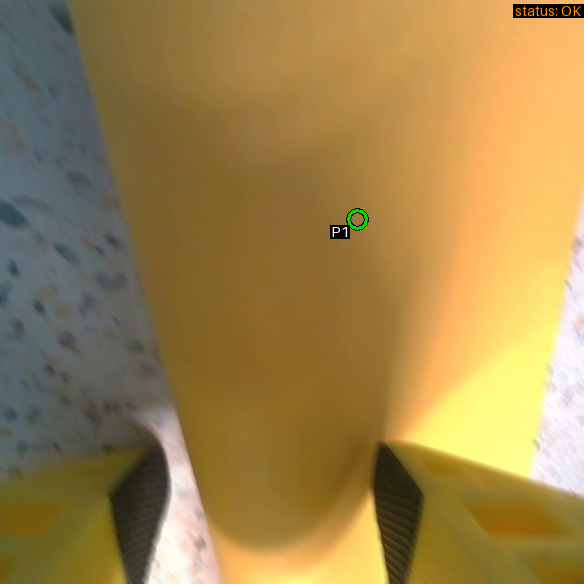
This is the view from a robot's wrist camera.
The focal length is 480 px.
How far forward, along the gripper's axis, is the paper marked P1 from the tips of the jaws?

0.9 cm.

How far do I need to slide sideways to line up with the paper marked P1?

Right: 1.5 cm.

